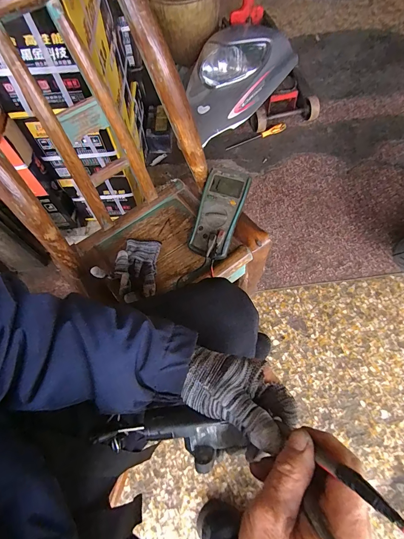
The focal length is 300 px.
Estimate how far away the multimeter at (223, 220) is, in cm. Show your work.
Edges: (232, 171), (204, 256)
Real size across the line of sight ≈ 17.9 cm
Apparent size = √((232 − 204)² + (256 − 171)²) = 89 px
Distance = focal length × real size ÷ apparent size = 300 × 17.9 ÷ 89 = 60.3 cm
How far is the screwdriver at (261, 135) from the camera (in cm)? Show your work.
Edges: (226, 150), (285, 124)
Real size across the line of sight ≈ 24.8 cm
Apparent size = √((285 − 226)² + (150 − 124)²) = 64 px
Distance = focal length × real size ÷ apparent size = 300 × 24.8 ÷ 64 = 116.2 cm
